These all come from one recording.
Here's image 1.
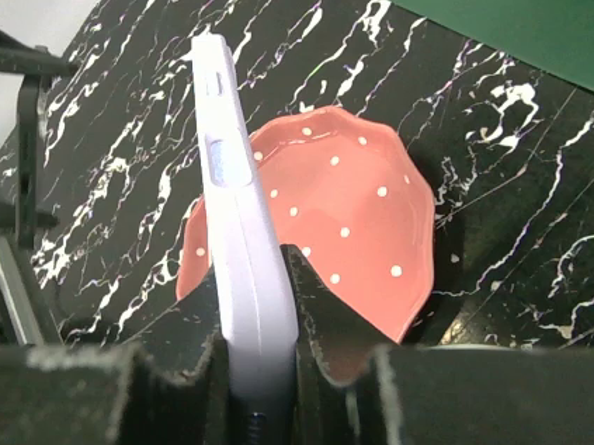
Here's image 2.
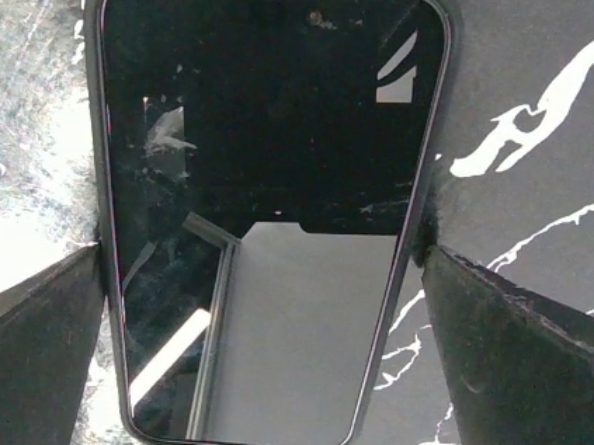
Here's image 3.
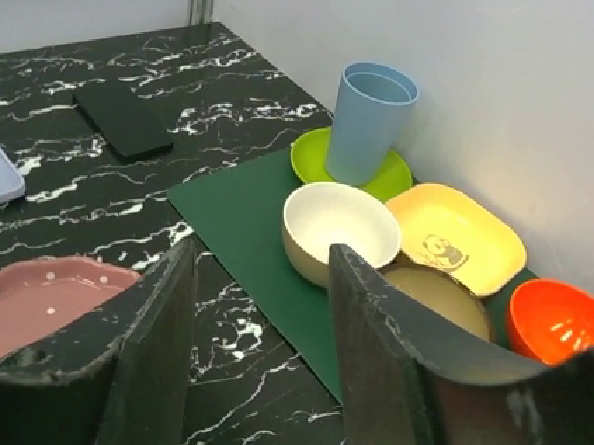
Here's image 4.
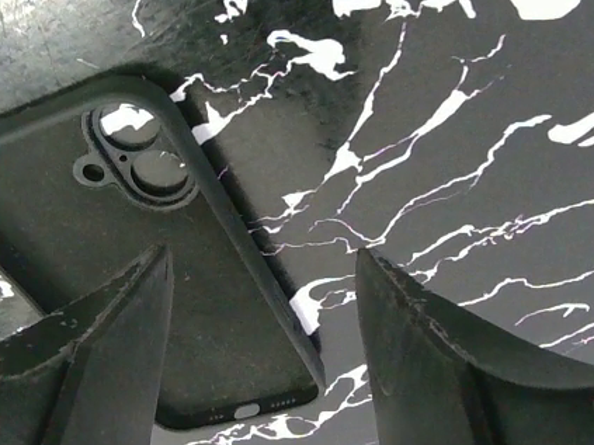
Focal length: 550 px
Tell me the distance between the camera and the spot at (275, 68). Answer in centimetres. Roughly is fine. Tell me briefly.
Approximately 14 cm.
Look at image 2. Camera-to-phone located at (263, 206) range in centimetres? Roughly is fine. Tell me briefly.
13 cm.
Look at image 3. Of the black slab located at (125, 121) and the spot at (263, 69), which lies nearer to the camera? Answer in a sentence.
That would be the black slab located at (125, 121).
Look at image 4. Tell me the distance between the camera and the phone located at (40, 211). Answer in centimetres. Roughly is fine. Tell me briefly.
Roughly 17 cm from the viewpoint.
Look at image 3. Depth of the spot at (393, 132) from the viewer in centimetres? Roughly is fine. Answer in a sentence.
I'd estimate 61 cm.
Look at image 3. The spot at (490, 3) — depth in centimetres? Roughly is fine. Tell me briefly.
Around 56 cm.
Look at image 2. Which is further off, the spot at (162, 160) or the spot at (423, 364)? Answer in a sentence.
The spot at (423, 364) is the farther one.
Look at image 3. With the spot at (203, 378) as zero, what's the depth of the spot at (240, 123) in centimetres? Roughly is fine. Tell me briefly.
26 cm more distance.
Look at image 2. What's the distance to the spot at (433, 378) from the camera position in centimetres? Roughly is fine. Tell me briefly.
Approximately 18 cm.
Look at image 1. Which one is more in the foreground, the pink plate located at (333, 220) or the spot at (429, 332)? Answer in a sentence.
The spot at (429, 332) is nearer.
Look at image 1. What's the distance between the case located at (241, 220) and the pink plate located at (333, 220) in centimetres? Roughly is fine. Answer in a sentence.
It's about 26 cm.
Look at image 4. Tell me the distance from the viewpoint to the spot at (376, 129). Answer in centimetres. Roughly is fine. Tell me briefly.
Estimated at 16 cm.
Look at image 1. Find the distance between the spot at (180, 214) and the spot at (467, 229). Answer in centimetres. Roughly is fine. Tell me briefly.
Around 24 cm.
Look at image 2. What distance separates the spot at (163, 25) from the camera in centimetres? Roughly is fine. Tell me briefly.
10 cm from the camera.
